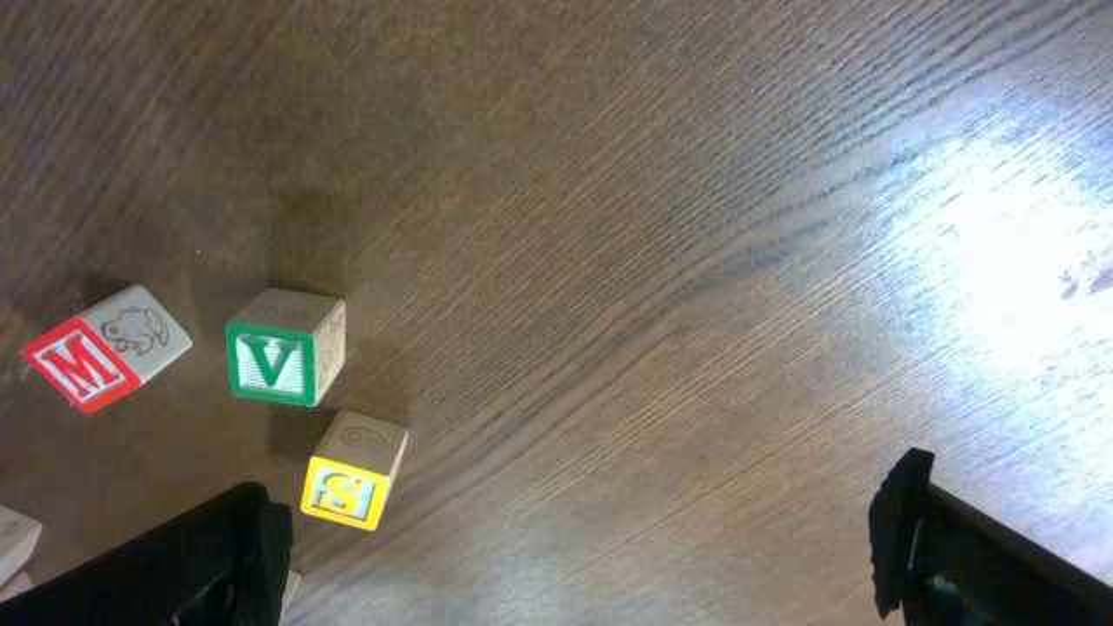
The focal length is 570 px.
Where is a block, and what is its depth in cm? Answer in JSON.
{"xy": [98, 357], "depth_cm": 19.2}
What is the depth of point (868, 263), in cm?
20.4
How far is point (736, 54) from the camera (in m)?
0.175
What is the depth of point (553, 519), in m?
0.261
